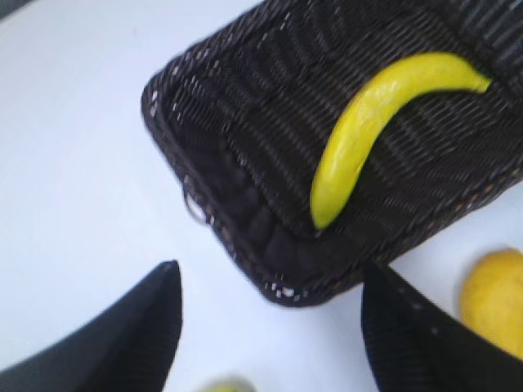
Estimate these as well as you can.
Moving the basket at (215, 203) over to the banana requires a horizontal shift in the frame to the right.
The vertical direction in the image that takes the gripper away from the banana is down.
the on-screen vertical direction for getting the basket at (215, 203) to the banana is up
